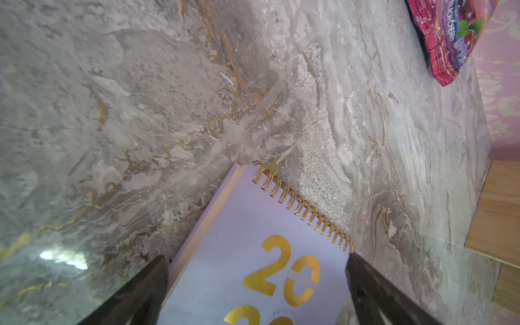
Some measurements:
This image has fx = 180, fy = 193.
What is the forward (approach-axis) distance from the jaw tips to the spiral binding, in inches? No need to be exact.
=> Close to 2 inches.
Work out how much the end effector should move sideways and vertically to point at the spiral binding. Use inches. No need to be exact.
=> The offset is 1 inch right and 0 inches up.
